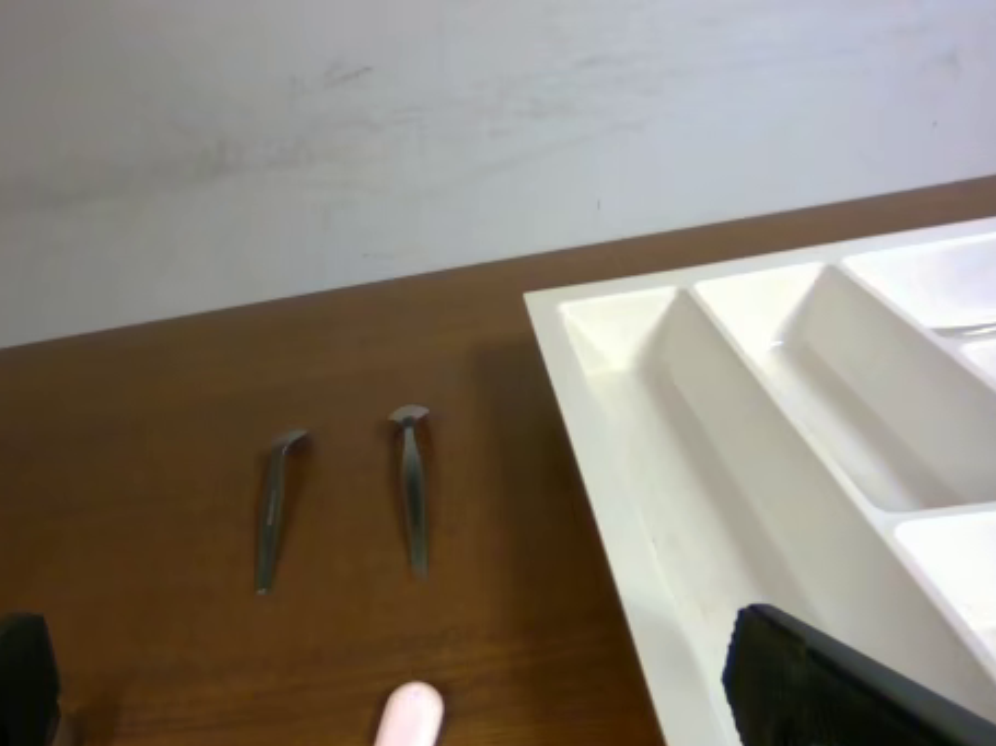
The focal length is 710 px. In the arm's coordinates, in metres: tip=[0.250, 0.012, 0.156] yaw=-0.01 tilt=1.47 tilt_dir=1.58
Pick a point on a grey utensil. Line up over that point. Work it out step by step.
Grey utensil: pixel (406, 416)
Where the gripper would land: below the picture
Gap right in the picture ~ -0.024 m
Gap up in the picture ~ 0.297 m
Picture right, in the arm's axes = (cos(yaw), sin(yaw)) = (cos(-0.01), sin(-0.01)) = (1.000, -0.010)
Picture up, in the arm's axes = (-sin(yaw), cos(yaw)) = (0.010, 1.000)
Move = gap right * picture right + gap up * picture up = -0.024 * (1.000, -0.010) + 0.297 * (0.010, 1.000) = (-0.021, 0.297) m
New position = tip + move = (0.250, 0.012) + (-0.021, 0.297) = (0.229, 0.309) m
Distance to move = sqrt((-0.021)**2 + 0.297**2) = 0.298 m
Lined up before the move (within 0.02 m)? 0.298 >= 0.02, so no
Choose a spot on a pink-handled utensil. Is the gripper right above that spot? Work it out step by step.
Pink-handled utensil: pixel (410, 720)
Where the gripper would land: below the picture
Gap right in the picture ~ -0.023 m
Gap up in the picture ~ 0.093 m
Picture right, in the arm's axes = (cos(yaw), sin(yaw)) = (cos(-0.01), sin(-0.01)) = (1.000, -0.010)
Picture up, in the arm's axes = (-sin(yaw), cos(yaw)) = (0.010, 1.000)
Move = gap right * picture right + gap up * picture up = -0.023 * (1.000, -0.010) + 0.093 * (0.010, 1.000) = (-0.022, 0.093) m
New position = tip + move = (0.250, 0.012) + (-0.022, 0.093) = (0.228, 0.105) m
Distance to move = sqrt((-0.022)**2 + 0.093**2) = 0.096 m
Lined up (within 0.02 m)? 0.096 >= 0.02, so no
